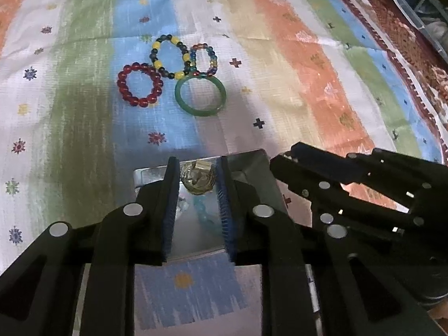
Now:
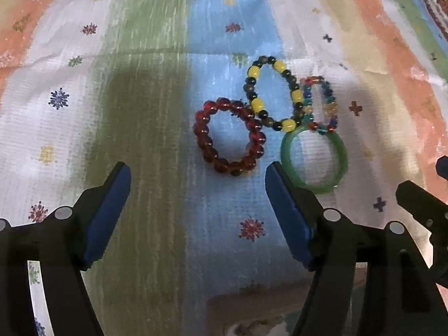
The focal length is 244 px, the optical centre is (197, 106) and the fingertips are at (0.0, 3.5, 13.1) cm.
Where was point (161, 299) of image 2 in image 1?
[100, 189]
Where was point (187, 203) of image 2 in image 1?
[113, 124]
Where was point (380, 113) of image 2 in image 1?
[258, 65]
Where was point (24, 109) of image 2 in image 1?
[6, 83]
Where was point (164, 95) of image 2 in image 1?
[97, 65]
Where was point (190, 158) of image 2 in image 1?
[115, 99]
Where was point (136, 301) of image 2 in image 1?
[84, 192]
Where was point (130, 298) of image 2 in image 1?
[80, 189]
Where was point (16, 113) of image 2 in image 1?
[0, 86]
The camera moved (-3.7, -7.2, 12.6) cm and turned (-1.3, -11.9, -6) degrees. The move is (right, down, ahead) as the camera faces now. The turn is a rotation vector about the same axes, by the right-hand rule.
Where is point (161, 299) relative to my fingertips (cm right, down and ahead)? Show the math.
Match in image 1: (100, 189)
Lens distortion: too large to triangulate
Depth ≈ 14.5 cm
Right of the camera ≈ -2.8 cm
Down from the camera ≈ 15.2 cm
From the fingertips = (right, down, depth) - fingertips = (-2.8, 15.2, 14.5) - (0.0, 3.5, 13.1) = (-2.8, 11.7, 1.4) cm
Between the fingers? no
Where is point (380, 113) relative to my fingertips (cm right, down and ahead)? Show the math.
Match in image 1: (258, 65)
Lens distortion: too large to triangulate
Depth ≈ 24.2 cm
Right of the camera ≈ 22.9 cm
Down from the camera ≈ 0.9 cm
From the fingertips = (right, down, depth) - fingertips = (22.9, 0.9, 24.2) - (0.0, 3.5, 13.1) = (22.9, -2.6, 11.1) cm
Between the fingers? no
